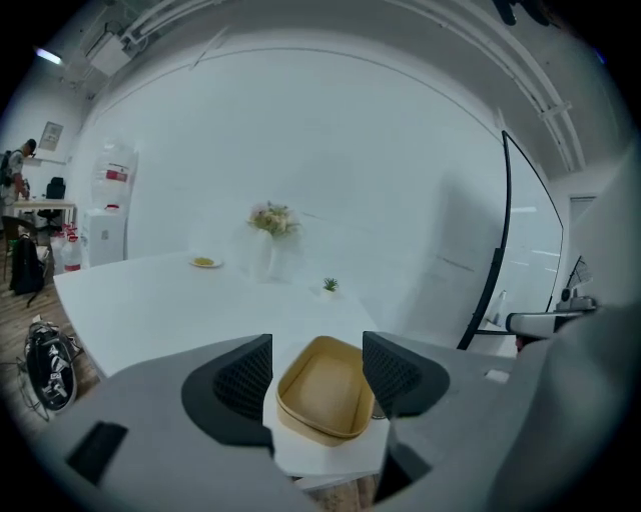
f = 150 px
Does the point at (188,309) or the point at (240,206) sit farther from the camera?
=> the point at (240,206)
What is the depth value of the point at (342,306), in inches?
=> 22.4 inches
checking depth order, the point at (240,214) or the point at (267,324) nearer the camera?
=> the point at (267,324)
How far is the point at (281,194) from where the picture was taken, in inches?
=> 24.1 inches
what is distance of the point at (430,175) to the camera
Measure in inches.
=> 23.7 inches
